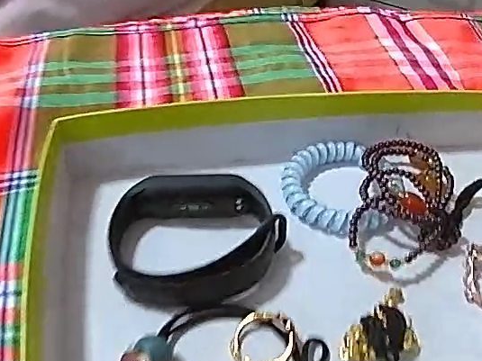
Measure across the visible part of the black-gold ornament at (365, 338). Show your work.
Actual span ≈ 2.4 cm
Edge pixels: (341, 348), (409, 321)
Span in pixels = √((409 - 341)² + (348 - 321)²) = 73 px
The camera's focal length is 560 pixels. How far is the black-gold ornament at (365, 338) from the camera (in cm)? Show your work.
Depth = focal length · actual span / span in pixels = 560 · 2.4 / 73 = 18.4 cm
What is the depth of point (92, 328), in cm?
18.6
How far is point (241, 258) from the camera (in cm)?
19.0
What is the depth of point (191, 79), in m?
0.28
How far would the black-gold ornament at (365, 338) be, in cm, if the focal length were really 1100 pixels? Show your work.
Depth = focal length · actual span / span in pixels = 1100 · 2.4 / 73 = 36.2 cm
